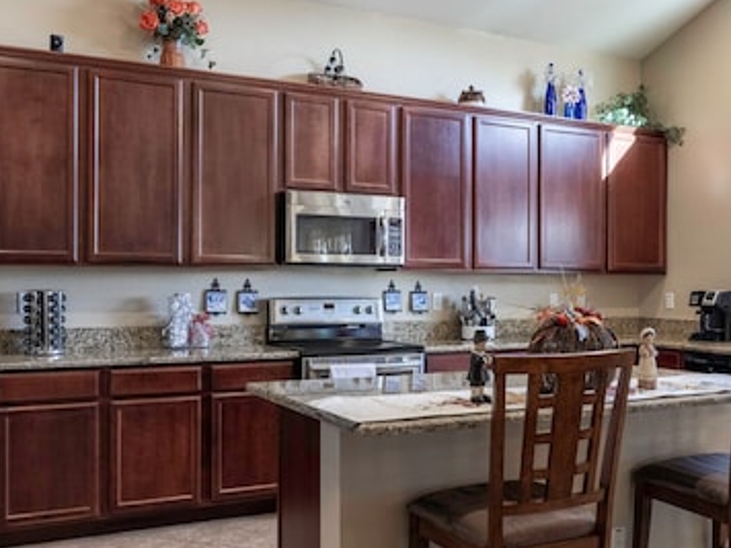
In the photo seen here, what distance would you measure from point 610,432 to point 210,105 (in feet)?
10.5

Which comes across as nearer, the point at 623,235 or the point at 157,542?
the point at 157,542

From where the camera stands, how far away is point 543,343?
8.29 ft

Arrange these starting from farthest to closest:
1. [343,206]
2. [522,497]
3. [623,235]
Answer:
[623,235] → [343,206] → [522,497]

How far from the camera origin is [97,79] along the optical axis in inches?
171

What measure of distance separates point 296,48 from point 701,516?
3.71 metres

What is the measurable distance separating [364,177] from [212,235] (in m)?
1.00

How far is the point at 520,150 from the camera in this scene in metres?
5.34

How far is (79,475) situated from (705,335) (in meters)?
3.94

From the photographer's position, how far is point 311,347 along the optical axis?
4641 mm

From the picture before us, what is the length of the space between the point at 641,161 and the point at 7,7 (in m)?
4.28

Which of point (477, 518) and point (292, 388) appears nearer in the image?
point (477, 518)

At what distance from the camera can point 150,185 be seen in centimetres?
444

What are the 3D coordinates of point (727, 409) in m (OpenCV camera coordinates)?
(1.43, 0.54, 2.95)

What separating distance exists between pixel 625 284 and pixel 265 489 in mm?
3314

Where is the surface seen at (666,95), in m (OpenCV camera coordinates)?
(2.35, -1.40, 5.87)

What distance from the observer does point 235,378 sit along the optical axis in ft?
14.1

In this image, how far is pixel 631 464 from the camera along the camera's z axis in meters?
2.75

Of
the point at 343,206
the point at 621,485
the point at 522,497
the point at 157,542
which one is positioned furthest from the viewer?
the point at 343,206

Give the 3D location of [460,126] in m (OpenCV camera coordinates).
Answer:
(0.64, -0.99, 5.17)

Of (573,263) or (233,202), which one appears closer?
(233,202)

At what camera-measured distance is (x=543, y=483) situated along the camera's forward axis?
227 cm

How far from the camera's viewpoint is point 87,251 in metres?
4.33
